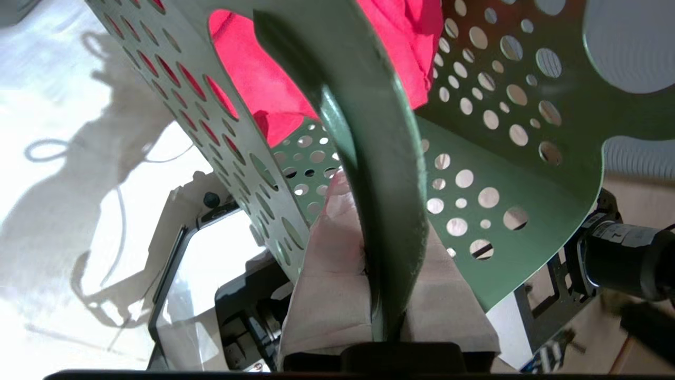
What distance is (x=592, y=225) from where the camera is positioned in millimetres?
435

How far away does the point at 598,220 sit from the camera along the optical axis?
0.437 meters

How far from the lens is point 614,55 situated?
2.346 ft

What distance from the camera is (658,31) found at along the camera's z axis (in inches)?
25.29

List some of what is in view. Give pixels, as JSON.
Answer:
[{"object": "floor", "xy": [63, 158]}]

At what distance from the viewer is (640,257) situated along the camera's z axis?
0.373 meters

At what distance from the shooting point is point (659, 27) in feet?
2.089

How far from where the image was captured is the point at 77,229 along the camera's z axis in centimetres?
52.7
